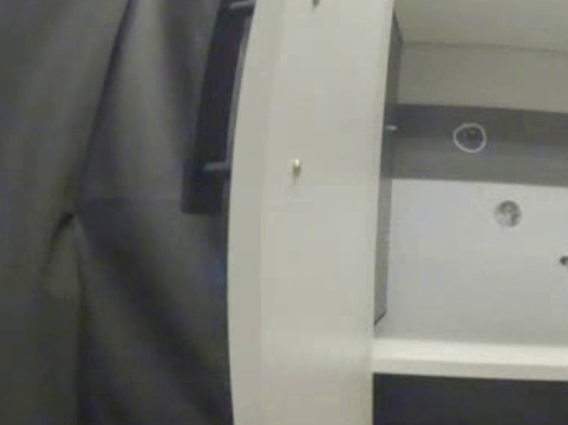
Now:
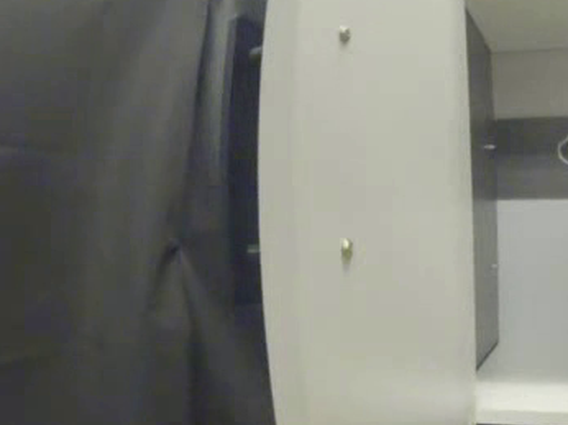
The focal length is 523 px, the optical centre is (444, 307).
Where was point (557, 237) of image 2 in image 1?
[446, 214]
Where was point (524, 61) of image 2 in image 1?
[433, 53]
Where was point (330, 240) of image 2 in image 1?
[294, 163]
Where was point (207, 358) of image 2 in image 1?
[94, 328]
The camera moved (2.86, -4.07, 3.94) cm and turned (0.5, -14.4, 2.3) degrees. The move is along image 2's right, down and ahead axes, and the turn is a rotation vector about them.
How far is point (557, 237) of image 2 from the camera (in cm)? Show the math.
Match in image 1: (446, 214)
Lens distortion: too large to triangulate
Estimated depth ≈ 60.8 cm
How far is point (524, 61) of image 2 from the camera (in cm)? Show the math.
Match in image 1: (433, 53)
Lens distortion: too large to triangulate
Estimated depth ≈ 57.3 cm
